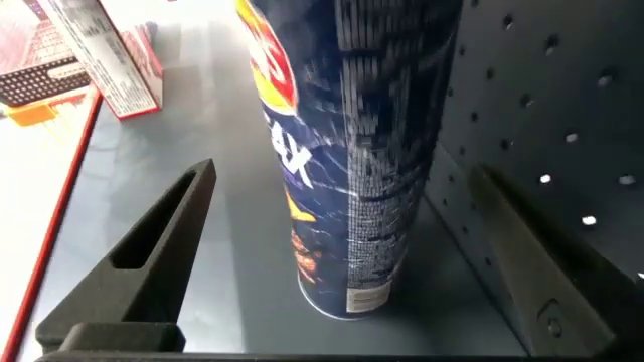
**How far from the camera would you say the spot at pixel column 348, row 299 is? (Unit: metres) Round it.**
0.18

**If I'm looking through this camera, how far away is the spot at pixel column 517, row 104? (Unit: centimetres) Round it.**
14

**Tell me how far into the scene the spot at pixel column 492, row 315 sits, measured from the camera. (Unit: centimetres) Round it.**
20

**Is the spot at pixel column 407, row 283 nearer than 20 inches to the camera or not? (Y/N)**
Y

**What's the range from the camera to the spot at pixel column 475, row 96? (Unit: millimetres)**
158

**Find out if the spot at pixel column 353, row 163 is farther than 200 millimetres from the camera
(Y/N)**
N

